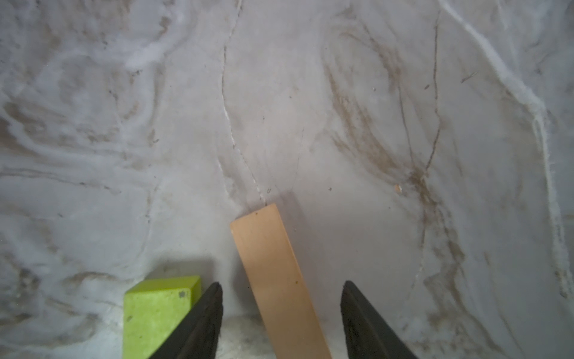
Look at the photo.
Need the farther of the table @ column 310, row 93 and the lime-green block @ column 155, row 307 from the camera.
The table.

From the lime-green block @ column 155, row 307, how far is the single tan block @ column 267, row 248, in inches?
Approx. 2.2 in.

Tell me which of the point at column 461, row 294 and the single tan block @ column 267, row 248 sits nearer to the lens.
The single tan block @ column 267, row 248.

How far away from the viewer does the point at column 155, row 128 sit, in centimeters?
Approx. 11.1 cm.

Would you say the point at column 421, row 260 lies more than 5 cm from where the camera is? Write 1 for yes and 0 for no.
1

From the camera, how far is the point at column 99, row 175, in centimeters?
Approx. 10.6 cm.

